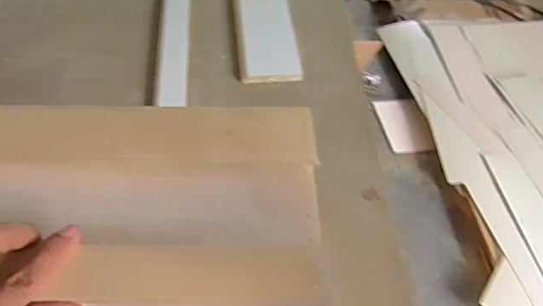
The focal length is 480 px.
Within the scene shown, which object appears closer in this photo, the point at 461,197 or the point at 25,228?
the point at 25,228

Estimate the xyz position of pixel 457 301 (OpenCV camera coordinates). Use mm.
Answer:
(573, 455, 1511)

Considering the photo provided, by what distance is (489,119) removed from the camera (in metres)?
1.909

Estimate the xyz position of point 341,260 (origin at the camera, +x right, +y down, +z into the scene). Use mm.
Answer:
(101, 154, 700)

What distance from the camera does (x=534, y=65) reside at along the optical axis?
2191 mm

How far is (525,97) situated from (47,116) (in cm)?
207.1

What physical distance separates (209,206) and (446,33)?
2.169 metres

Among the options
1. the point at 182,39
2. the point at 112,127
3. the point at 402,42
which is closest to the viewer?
the point at 112,127

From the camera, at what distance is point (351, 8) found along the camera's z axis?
7.983 feet

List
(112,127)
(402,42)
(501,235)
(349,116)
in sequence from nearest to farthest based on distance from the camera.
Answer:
(112,127)
(349,116)
(501,235)
(402,42)

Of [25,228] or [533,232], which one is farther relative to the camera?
[533,232]

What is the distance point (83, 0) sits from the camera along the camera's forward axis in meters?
1.043

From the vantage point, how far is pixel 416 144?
187.2cm

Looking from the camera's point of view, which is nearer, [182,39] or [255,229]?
[255,229]

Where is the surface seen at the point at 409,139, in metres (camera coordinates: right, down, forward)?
(0.538, -0.053, 1.885)

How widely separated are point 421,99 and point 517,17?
0.886 meters

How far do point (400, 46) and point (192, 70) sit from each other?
142.8 centimetres

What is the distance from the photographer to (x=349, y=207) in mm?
745

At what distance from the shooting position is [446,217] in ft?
5.589

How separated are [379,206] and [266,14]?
1.640ft

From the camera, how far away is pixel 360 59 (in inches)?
62.31

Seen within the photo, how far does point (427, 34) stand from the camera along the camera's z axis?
7.203 ft

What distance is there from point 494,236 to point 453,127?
0.458m
